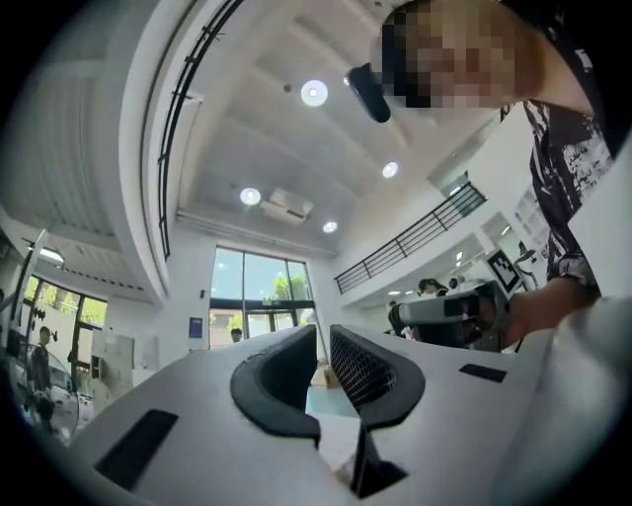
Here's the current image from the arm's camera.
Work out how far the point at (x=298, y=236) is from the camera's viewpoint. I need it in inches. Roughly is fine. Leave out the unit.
252
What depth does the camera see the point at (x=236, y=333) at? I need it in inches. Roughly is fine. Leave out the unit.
89
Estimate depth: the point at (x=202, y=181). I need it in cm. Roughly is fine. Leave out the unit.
365
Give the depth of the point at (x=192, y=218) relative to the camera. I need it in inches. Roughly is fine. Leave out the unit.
139
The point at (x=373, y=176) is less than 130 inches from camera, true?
No.
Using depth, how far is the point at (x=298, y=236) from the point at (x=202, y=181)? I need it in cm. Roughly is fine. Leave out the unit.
413
